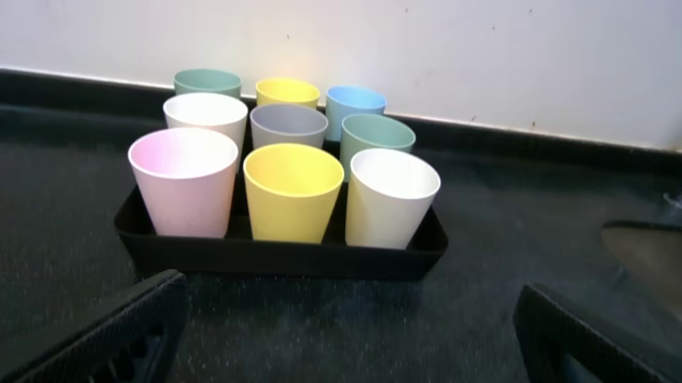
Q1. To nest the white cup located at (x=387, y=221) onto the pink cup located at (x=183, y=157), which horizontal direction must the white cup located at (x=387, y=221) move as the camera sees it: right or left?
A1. Left.

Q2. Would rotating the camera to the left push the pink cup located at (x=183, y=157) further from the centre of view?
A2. No.

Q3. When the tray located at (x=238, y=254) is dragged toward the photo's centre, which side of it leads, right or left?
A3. Right.

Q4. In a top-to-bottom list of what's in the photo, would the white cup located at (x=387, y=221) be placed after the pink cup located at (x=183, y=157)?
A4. Yes.

